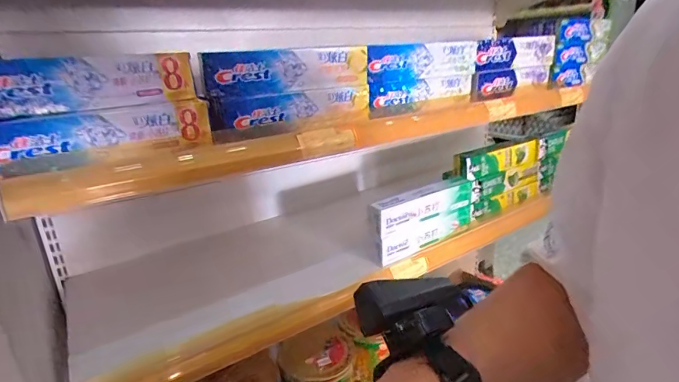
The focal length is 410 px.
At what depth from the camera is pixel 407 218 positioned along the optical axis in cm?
74.2

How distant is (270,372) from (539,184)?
735mm

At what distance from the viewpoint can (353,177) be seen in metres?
1.095

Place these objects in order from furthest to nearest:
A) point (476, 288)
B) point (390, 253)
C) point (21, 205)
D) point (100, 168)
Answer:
point (476, 288) > point (390, 253) > point (100, 168) > point (21, 205)

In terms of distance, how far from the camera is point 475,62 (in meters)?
0.735

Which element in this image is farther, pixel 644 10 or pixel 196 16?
pixel 196 16

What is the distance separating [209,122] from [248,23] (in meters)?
0.366

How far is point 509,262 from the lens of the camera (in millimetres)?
2002

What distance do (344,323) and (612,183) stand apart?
657 mm

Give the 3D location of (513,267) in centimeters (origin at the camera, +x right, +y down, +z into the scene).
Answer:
(85.9, 37.6, 200.7)

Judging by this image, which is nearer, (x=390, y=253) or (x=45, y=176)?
(x=45, y=176)

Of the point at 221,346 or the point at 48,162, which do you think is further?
the point at 221,346

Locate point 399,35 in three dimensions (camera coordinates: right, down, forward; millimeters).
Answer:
(166, -432, 1129)

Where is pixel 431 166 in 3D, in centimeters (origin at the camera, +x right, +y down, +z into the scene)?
(27.9, -7.5, 123.5)

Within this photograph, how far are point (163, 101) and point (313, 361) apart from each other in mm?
494

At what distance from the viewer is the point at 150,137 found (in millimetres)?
463

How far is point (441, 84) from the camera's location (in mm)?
713

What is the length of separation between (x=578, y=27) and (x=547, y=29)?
0.084 m

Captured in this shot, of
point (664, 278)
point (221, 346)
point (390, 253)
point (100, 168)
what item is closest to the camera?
point (664, 278)

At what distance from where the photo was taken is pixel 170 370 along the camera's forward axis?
1.792 ft

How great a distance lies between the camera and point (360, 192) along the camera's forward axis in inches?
43.63

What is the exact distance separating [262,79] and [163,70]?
0.127 metres

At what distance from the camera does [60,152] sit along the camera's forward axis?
0.417m
